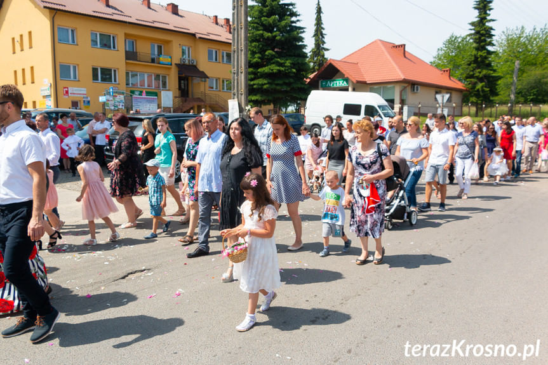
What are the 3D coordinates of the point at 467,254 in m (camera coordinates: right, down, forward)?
(2.89, 1.07, 6.21)

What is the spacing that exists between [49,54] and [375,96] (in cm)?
2626

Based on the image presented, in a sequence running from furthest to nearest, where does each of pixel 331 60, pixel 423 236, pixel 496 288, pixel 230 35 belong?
pixel 230 35, pixel 331 60, pixel 423 236, pixel 496 288

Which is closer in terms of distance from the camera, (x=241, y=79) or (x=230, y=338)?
(x=230, y=338)

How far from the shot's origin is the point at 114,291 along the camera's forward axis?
4.96 m

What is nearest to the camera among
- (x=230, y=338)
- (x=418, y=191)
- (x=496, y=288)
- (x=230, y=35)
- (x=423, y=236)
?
(x=230, y=338)

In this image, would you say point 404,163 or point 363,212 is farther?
point 404,163

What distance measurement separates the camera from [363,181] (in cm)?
562

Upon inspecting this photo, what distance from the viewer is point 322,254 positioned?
240 inches

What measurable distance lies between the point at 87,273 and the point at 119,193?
2.25 m

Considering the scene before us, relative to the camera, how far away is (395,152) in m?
8.72

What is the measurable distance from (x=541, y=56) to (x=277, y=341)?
229 feet

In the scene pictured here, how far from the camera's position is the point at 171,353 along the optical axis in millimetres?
3531

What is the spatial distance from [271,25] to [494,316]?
3540 centimetres

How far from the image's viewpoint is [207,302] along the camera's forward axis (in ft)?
14.9

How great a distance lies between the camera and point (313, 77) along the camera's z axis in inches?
1622

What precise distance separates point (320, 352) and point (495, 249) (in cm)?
426

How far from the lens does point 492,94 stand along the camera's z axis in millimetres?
48781

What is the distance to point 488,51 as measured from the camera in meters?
47.9

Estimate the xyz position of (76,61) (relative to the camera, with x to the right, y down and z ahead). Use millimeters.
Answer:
(-16534, -10101, 34906)

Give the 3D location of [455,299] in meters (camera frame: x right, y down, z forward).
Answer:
(1.98, 1.28, 4.55)

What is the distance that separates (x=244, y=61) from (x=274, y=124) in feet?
21.9

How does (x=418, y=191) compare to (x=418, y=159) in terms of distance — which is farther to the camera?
(x=418, y=191)
